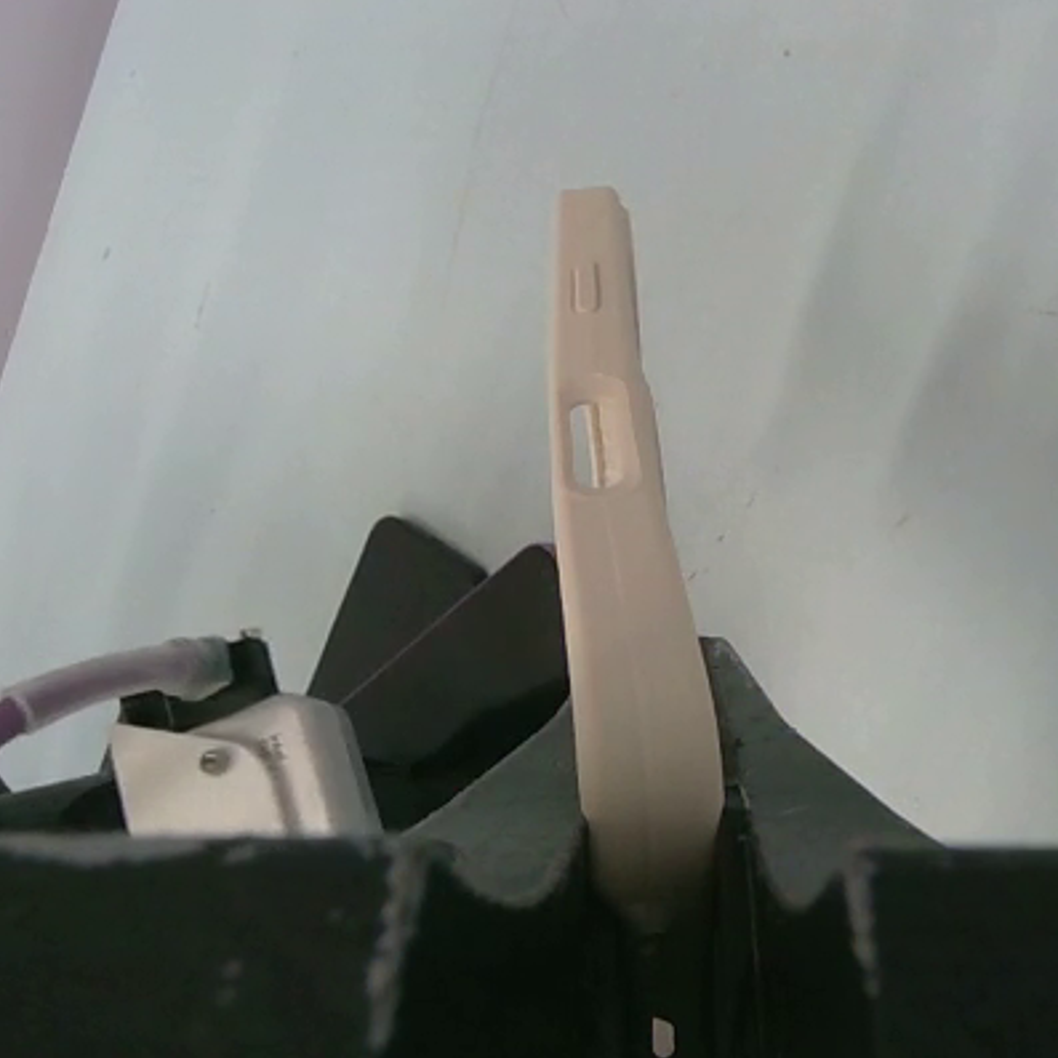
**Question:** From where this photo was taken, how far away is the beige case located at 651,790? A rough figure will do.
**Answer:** About 4 in

